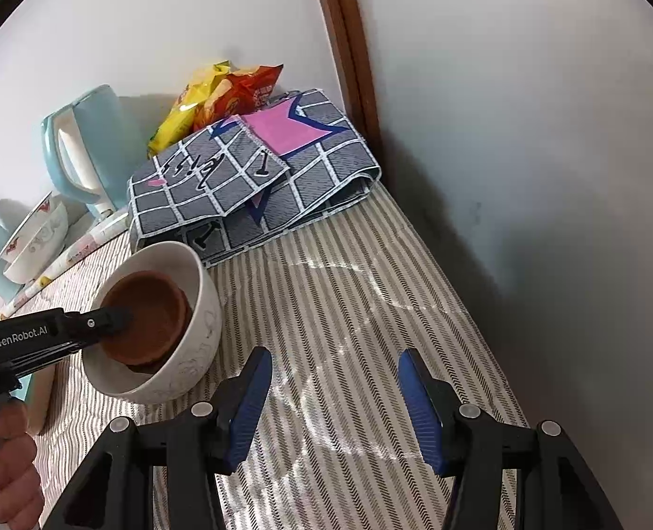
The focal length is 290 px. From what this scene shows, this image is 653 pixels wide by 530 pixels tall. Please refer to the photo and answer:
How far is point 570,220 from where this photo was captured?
6.92 inches

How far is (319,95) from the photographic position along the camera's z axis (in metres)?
0.303

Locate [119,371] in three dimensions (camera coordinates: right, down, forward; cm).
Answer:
(-15.3, 7.6, 16.2)

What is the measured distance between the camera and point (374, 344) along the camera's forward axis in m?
0.181

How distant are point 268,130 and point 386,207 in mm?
150

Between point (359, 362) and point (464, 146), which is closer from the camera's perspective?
point (359, 362)

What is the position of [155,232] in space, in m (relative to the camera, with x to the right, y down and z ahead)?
(-0.145, -0.029, 0.215)

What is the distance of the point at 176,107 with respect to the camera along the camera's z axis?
1.174ft

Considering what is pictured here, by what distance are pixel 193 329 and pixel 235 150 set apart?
21.2 cm

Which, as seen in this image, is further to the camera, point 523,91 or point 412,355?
point 523,91

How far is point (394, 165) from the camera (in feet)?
1.713

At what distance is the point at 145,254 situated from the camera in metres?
0.202

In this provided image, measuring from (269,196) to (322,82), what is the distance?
0.351 metres

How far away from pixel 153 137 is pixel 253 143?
221 millimetres

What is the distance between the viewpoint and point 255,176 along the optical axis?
0.271m

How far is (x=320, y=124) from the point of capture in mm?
278

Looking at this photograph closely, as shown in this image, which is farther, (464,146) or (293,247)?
(464,146)

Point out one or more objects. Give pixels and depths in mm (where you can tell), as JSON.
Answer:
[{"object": "patterned white bowl", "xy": [41, 237]}, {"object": "wall", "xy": [541, 148], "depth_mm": 179}, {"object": "brown bowl", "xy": [150, 317], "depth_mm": 171}]
